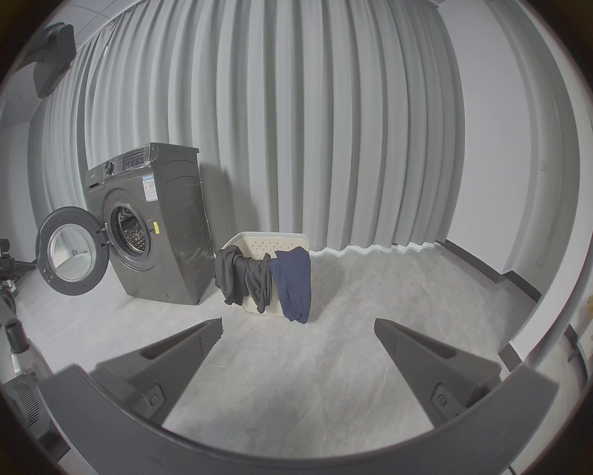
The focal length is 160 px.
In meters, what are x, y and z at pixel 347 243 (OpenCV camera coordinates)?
(0.441, 0.055, 1.379)

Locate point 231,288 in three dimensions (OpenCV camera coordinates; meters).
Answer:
(-0.268, 0.213, 0.634)

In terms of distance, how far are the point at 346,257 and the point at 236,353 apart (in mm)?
1017

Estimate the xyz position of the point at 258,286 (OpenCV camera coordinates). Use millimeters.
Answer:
(-154, 196, 633)

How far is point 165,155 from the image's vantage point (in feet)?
1.796

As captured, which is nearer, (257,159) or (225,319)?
(225,319)

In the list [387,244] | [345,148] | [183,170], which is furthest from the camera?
[387,244]

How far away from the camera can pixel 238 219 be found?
3.779 feet

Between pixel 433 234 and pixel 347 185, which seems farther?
pixel 433 234

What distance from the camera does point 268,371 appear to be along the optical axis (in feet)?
1.655

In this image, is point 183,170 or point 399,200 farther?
point 399,200

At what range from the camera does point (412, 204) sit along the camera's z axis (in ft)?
3.987

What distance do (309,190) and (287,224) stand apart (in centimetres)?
29.8

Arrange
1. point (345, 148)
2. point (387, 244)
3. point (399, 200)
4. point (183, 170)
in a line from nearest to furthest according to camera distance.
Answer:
point (183, 170)
point (345, 148)
point (399, 200)
point (387, 244)

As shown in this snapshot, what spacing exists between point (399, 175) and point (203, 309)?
161.5 cm

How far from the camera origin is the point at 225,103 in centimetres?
83.2

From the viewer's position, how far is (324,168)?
1.084 meters

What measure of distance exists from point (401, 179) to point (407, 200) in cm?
21.4

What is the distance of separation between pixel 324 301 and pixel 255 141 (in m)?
1.090

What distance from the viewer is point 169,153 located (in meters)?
0.571

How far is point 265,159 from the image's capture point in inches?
39.41

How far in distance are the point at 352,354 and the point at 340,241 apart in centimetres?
86.9

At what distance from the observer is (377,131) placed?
972 millimetres
